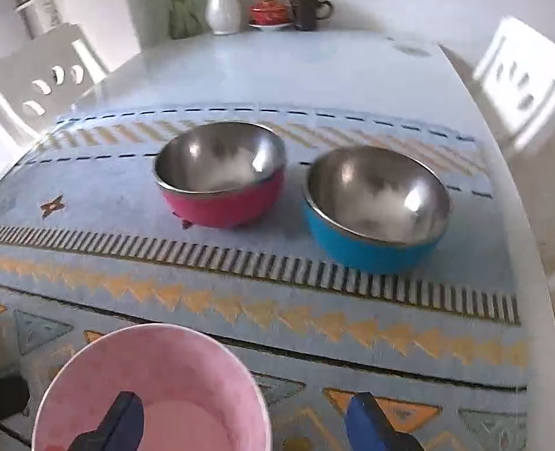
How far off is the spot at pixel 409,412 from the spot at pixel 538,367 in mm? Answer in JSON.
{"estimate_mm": 130}
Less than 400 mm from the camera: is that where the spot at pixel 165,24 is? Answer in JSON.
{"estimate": false}
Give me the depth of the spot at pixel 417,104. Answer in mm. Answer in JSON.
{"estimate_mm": 536}
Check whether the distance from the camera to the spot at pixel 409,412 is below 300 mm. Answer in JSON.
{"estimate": true}
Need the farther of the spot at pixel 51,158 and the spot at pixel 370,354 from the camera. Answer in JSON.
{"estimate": "spot at pixel 51,158"}
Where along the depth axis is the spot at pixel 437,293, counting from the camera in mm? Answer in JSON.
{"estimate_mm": 280}
